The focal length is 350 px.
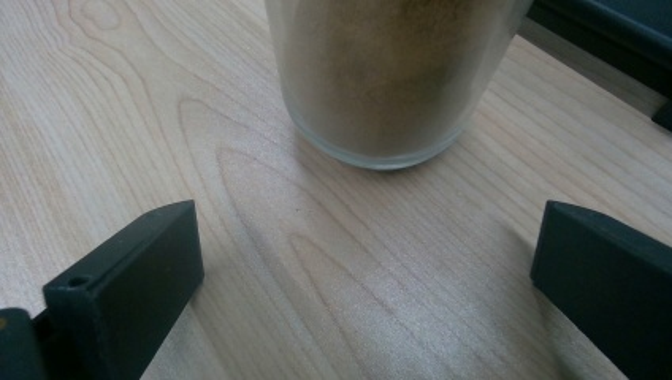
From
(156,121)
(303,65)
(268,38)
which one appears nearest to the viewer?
(303,65)

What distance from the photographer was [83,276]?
5.6cm

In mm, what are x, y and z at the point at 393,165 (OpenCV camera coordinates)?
(20, -9, 121)

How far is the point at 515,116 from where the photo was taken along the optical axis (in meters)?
0.142

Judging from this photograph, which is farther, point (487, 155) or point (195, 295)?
point (487, 155)

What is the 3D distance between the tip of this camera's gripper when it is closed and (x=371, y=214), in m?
0.011

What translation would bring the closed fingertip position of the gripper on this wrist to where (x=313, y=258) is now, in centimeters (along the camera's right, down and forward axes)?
(-1.6, 1.7, 0.3)

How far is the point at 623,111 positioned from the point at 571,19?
4.5 centimetres

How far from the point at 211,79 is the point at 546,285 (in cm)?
14.8

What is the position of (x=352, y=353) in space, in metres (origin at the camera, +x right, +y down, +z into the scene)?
(0.005, 0.049, 0.102)

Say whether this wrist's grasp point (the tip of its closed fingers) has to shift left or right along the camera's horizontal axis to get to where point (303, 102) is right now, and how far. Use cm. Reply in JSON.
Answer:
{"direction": "left", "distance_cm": 1.9}

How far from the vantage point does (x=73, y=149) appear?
0.136 m

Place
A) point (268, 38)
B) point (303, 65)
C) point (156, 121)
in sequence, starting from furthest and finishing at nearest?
point (268, 38), point (156, 121), point (303, 65)

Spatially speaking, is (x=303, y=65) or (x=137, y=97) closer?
(x=303, y=65)

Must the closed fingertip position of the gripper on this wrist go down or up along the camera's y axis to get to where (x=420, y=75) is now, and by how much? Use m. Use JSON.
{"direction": "up", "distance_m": 0.035}

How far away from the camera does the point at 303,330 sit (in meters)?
0.105

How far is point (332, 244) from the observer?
11.7 centimetres

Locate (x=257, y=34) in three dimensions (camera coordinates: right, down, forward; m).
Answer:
(-0.038, -0.076, 0.167)

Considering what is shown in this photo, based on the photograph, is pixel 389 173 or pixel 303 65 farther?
pixel 389 173

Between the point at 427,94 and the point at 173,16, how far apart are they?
0.148 m

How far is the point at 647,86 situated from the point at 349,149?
13.2 centimetres

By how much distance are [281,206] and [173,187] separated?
4.1 centimetres

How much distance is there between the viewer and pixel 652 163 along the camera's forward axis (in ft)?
0.428

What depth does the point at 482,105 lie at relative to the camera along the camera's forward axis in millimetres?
145

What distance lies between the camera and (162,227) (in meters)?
0.073

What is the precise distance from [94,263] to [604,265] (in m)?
0.097

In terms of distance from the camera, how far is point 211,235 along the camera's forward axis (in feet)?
0.391
